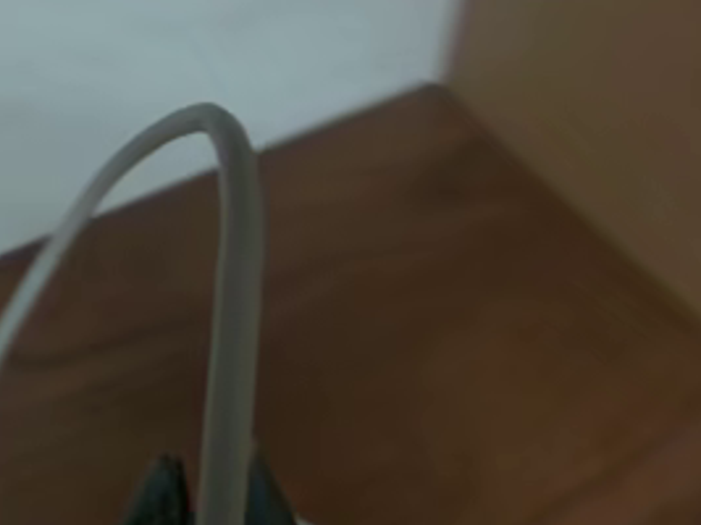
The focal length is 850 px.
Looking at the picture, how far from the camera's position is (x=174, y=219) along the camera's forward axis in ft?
1.870

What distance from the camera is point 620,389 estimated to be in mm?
537

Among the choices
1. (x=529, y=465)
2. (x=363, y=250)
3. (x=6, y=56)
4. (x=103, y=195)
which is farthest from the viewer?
(x=363, y=250)

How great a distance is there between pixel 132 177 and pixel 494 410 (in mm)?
275

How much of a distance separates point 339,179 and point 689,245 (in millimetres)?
220

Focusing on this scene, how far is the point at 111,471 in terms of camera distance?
0.454m

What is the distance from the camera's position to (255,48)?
54.8cm

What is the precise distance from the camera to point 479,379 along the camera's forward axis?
0.527 meters

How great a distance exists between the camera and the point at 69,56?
1.507ft

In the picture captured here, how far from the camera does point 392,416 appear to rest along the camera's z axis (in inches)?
19.79

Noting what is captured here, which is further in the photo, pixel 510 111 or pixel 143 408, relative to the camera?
pixel 510 111

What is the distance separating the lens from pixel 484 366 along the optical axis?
1.748ft

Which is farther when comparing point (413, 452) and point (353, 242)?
point (353, 242)

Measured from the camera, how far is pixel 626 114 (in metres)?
0.559

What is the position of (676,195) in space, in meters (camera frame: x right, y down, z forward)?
(0.190, -0.041, 0.554)

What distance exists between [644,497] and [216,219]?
0.298 m

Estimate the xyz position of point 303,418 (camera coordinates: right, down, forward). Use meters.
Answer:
(-0.028, 0.088, 0.492)

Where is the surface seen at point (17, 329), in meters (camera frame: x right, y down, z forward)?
(-0.203, 0.042, 0.498)

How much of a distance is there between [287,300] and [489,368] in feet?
0.414

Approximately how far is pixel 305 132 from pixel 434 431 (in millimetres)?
249

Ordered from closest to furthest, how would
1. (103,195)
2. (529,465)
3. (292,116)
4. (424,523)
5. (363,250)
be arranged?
1. (424,523)
2. (529,465)
3. (103,195)
4. (363,250)
5. (292,116)

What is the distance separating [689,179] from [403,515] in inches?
10.20
